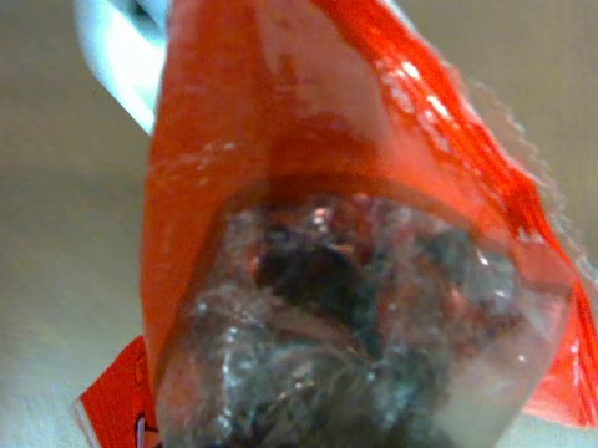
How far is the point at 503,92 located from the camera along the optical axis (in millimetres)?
174

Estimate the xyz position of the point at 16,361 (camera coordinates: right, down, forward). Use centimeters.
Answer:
(-13.5, 6.6, 19.5)

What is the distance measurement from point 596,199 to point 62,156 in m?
0.245

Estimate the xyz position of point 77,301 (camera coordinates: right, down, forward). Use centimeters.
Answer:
(-10.5, 3.7, 19.3)

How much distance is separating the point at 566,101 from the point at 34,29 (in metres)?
0.258

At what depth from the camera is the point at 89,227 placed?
0.195 meters

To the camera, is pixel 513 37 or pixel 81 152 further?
pixel 81 152

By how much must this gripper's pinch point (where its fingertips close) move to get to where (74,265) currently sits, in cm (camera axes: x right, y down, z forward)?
(-10.9, -1.4, 10.0)

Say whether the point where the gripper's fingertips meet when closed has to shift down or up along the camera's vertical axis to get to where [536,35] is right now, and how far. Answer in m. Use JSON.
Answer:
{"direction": "up", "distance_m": 0.118}

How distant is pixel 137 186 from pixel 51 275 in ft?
0.199

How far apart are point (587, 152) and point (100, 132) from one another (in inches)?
8.76

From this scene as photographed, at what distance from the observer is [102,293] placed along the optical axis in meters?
0.192

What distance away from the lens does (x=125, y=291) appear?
190 mm

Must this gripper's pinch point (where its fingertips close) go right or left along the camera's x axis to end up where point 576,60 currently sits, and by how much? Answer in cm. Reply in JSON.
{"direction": "right", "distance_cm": 11.9}

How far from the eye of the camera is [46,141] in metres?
0.202

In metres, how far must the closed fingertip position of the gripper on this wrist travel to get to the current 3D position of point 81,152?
0.165

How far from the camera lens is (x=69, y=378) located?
7.53 inches

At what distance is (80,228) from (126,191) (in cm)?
2.9

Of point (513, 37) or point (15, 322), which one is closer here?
point (513, 37)

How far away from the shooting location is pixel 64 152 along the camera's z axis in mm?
200

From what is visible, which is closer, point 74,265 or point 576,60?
point 576,60

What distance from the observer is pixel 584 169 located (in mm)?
168

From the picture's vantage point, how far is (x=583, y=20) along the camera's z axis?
0.172 meters

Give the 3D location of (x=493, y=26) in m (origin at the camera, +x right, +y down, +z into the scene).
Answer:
(0.087, -0.088, 0.177)

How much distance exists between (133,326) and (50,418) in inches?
2.34
